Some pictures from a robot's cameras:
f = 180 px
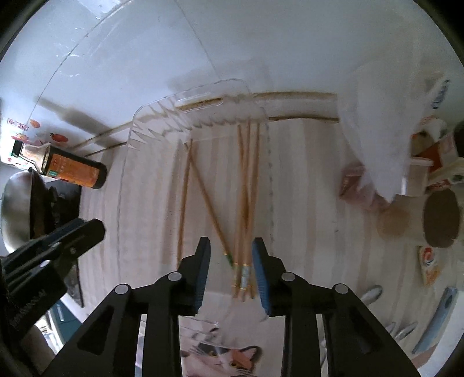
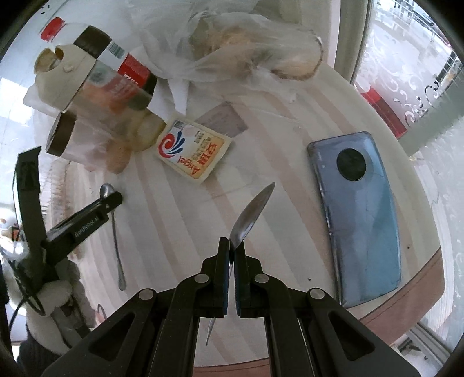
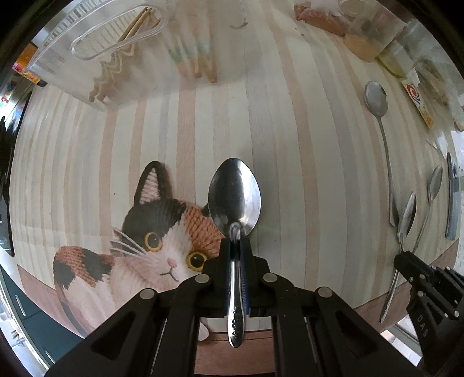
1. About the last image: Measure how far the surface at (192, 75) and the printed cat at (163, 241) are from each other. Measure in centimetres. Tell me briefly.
Just about 14.2 centimeters.
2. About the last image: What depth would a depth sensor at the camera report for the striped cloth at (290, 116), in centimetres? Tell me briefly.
About 12.7 centimeters.
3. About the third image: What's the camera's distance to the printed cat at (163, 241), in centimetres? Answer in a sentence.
The depth is 12.0 centimeters.
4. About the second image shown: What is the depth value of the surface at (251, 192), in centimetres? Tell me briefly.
About 15.9 centimeters.
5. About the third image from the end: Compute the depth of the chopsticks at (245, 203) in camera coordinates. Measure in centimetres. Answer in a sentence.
The chopsticks at (245, 203) sit about 23.3 centimeters away.
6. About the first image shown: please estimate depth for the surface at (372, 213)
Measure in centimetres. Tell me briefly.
Somewhere near 18.5 centimeters.
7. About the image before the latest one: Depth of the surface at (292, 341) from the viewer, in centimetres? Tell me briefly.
4.0 centimeters, roughly.
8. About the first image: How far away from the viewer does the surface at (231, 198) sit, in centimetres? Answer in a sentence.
The camera is 24.0 centimeters from the surface at (231, 198).
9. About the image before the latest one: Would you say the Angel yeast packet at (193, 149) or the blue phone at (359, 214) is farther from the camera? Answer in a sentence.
It's the Angel yeast packet.
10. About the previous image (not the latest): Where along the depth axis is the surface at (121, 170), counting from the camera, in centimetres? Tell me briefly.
Somewhere near 21.8 centimeters.
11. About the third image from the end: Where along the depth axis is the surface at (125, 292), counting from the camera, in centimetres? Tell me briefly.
About 6.2 centimeters from the camera.
